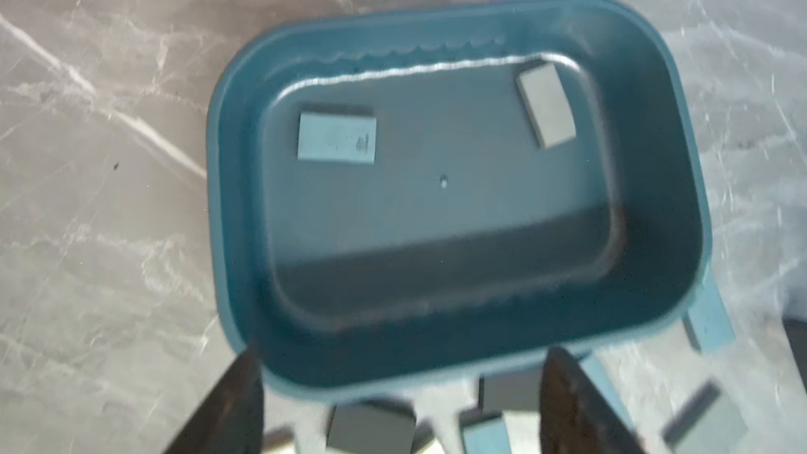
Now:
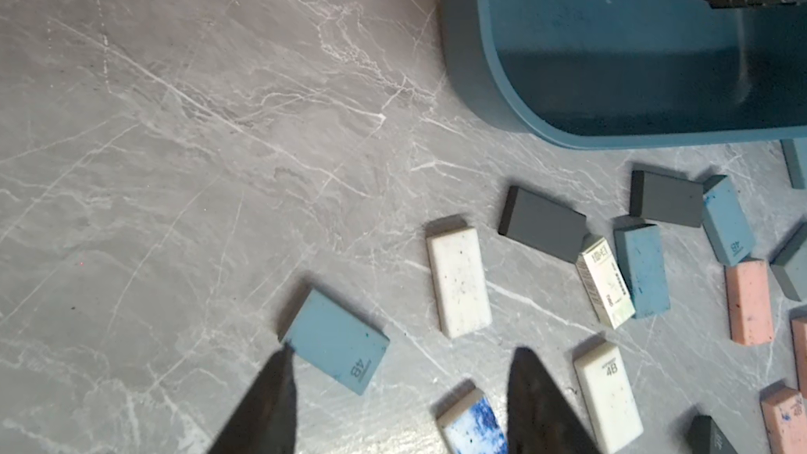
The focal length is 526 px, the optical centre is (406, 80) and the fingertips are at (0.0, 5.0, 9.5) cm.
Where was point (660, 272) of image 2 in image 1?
out of view
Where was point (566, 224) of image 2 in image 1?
[394, 430]
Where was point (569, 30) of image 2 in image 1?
[394, 224]
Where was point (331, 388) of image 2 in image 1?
out of view
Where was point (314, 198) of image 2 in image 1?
[139, 426]
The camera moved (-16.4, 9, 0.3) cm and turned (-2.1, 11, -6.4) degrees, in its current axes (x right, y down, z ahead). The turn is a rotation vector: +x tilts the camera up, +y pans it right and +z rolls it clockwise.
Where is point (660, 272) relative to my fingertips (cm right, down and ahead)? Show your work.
Match in image 1: out of view, so can't triangulate
Depth ≈ 29.2 cm
Right of the camera ≈ 14.2 cm
Down from the camera ≈ 10.0 cm
From the fingertips = (right, down, depth) - fingertips = (14.2, 10.0, 29.2) - (0.0, 5.0, 9.5) = (14.2, 5.0, 19.7) cm
Would closing now pinch that exact spot? no
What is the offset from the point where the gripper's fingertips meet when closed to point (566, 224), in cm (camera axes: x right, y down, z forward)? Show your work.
Match in image 1: (394, 430)
Lens distortion: small
With the camera's turn undone = (394, 430) rotated by (2.1, -11, 6.4) degrees = (254, 404)
Disparity in x = 254 - 566 = -312 px
Pixels from centre = 254 - 406 = -152 px
Depth = (focal length * move right - pixels from centre * move ahead) / disparity = (526 * (-16.4) - (-152) * 0.3) / (-312) = (-8626.4 - (-45.6)) / (-312) = -8580.8 / (-312) = 27.5 cm
Right of the camera ≈ 8.4 cm
Down from the camera ≈ 7.1 cm
From the fingertips = (right, down, depth) - fingertips = (8.4, 7.1, 27.5) - (0.0, 5.0, 9.5) = (8.4, 2.1, 18.0) cm
Would closing now pinch that exact spot? no
